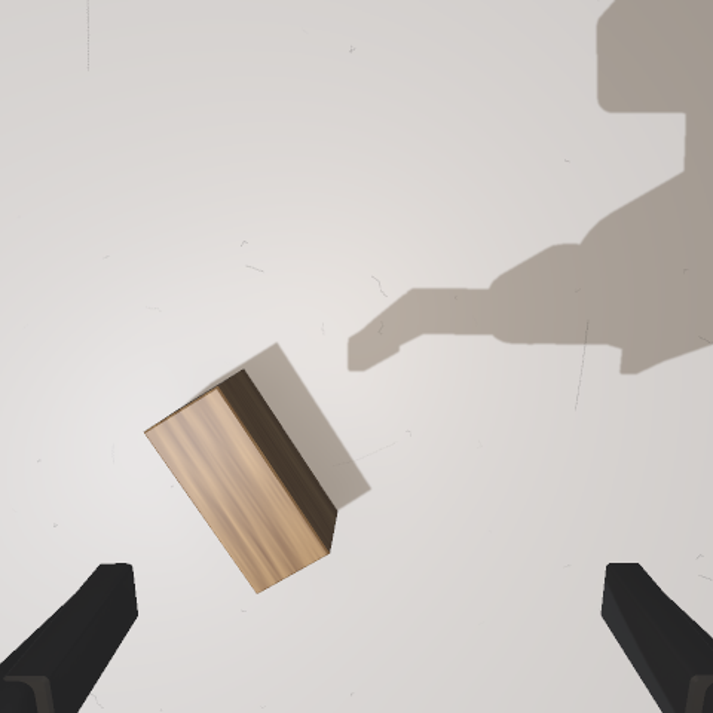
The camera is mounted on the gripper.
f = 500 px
Question: How far forward of the tool tip is the block at <247, 482>, along the tool axis in inches?
Answer: 2.9 in

Question: tool tip to the spot at <340, 28>, distance please
(in inches)
Answer: 7.8 in

Question: Is the spot at <404, 596> within 1 in of the gripper's line of approach? (yes/no)
Answer: no

